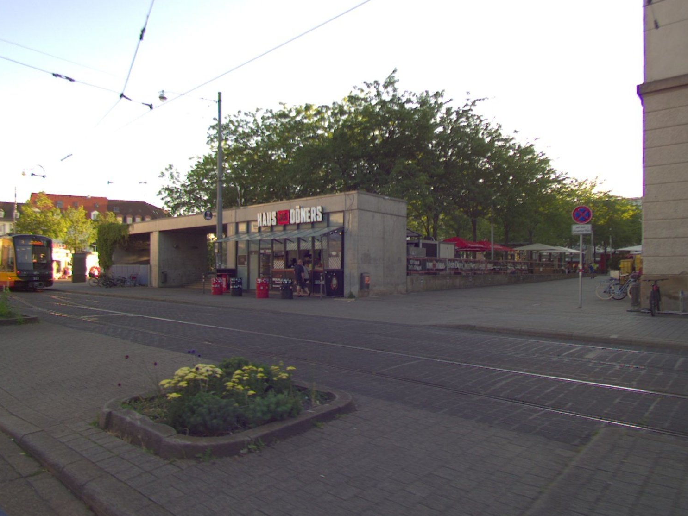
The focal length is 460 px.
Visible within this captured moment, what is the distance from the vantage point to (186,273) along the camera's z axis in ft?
113

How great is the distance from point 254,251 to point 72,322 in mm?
14119

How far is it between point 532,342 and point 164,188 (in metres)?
38.5

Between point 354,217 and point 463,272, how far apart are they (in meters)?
11.1

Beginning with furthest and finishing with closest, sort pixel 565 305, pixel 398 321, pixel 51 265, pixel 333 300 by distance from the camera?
pixel 51 265, pixel 333 300, pixel 565 305, pixel 398 321

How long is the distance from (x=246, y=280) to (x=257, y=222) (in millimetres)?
3251

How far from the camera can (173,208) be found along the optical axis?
4115 centimetres

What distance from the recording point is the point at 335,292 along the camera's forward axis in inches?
813

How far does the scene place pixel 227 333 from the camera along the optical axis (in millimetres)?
9801

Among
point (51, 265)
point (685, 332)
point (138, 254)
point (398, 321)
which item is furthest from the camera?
point (138, 254)

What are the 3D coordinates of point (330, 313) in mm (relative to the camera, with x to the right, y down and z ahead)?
(-428, 1659, 14234)

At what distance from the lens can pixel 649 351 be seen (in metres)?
7.87

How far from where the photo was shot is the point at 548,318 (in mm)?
11922

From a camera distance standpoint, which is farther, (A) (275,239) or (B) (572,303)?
(A) (275,239)

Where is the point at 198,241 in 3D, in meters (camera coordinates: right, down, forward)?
(-11.08, -1.24, 35.06)

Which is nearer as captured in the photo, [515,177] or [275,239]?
[275,239]

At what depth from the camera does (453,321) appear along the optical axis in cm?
1159

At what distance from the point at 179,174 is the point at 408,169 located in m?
23.1

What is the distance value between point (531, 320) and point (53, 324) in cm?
1175

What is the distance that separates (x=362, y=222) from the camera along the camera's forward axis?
2088 cm

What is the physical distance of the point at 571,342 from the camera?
8.86m

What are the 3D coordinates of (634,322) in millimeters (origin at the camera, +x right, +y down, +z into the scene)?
(6869, 1490, 11042)
